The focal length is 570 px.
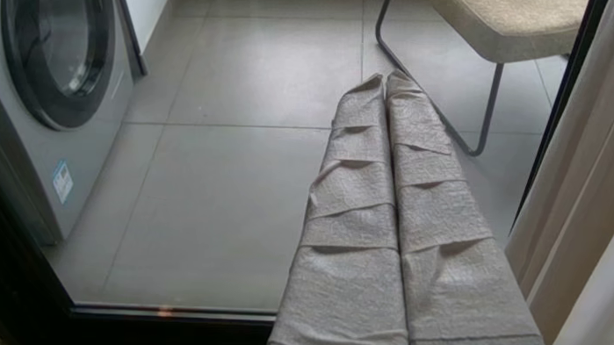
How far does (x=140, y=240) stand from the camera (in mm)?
1225

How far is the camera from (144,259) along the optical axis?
119.8 cm

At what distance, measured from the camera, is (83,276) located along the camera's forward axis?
119.1cm

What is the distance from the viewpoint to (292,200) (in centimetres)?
125.5

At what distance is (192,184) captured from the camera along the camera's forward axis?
1302 mm

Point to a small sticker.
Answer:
(63,182)

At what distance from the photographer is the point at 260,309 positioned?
110.1cm

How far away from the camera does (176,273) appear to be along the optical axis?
3.839ft
